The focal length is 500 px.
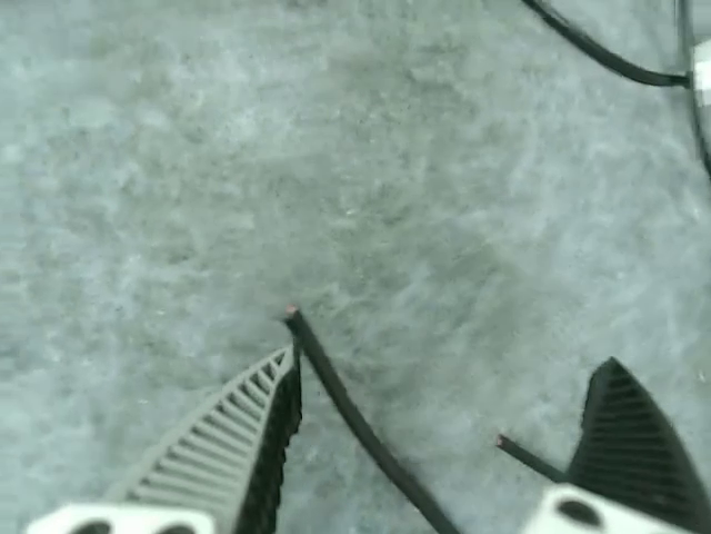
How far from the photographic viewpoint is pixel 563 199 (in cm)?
13.6

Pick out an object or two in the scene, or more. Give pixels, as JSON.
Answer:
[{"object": "black cord", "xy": [346, 406]}]

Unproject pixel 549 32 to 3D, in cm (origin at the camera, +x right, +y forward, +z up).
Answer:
(5.1, 12.6, 5.7)

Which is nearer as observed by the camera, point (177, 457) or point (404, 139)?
point (177, 457)

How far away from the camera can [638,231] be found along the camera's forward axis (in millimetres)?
142

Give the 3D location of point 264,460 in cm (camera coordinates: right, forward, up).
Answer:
(-1.4, 8.8, -3.4)

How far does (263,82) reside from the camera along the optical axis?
0.113 meters

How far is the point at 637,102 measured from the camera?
135mm

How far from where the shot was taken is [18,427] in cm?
10.9

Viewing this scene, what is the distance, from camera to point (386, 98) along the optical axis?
12.0 centimetres

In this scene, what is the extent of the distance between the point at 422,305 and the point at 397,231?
21 mm

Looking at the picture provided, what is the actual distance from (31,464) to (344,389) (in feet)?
0.236

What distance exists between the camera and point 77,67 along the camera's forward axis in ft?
0.334

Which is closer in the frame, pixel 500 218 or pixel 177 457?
pixel 177 457

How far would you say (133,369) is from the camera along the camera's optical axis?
113mm

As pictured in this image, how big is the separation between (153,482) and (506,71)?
11.6 cm

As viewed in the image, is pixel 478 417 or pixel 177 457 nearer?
pixel 177 457
